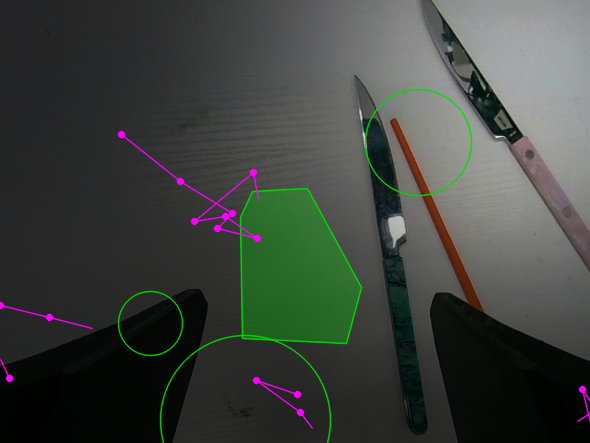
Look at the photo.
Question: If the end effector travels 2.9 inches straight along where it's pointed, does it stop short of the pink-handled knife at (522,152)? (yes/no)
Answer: Yes.

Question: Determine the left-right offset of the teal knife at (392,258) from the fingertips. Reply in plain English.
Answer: My estimate is 1.7 inches to the right.

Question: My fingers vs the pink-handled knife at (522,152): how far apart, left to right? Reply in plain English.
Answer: Maybe 5.1 inches to the right.

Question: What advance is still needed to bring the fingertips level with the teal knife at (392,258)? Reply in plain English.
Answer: 3.3 inches along the approach axis.

